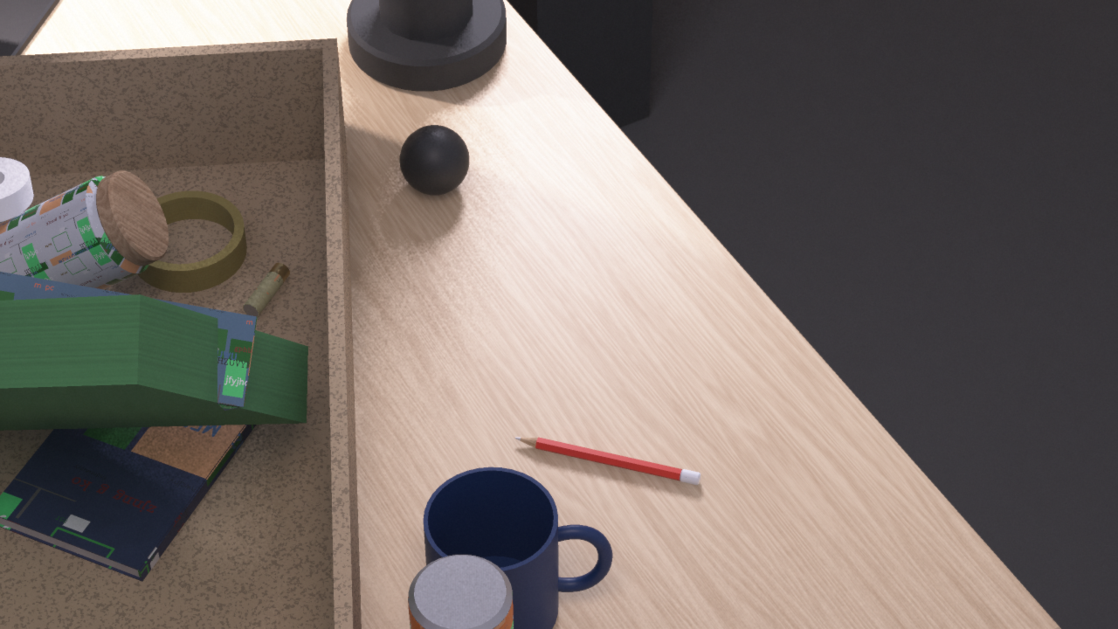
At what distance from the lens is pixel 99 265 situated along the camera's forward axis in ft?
5.63

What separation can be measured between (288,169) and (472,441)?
0.34m

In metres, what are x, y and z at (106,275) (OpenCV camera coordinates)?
(-0.333, -0.029, 1.725)

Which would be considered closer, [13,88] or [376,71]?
[13,88]

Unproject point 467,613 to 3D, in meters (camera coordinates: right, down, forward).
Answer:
(-0.057, 0.187, 1.459)

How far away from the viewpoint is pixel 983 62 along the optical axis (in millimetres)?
3263

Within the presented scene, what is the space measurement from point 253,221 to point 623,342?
1.058 feet

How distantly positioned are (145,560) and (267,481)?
4.44 inches

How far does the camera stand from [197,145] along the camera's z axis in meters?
1.91

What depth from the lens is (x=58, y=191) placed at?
190.4 cm

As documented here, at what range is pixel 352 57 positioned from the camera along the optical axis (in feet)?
6.63

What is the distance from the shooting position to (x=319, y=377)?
5.776ft

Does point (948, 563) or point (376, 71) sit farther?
point (376, 71)

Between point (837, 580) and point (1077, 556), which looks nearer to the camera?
point (837, 580)

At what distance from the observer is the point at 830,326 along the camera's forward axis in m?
2.91

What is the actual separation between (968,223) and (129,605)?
66.08 inches

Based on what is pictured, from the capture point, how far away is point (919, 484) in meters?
1.69
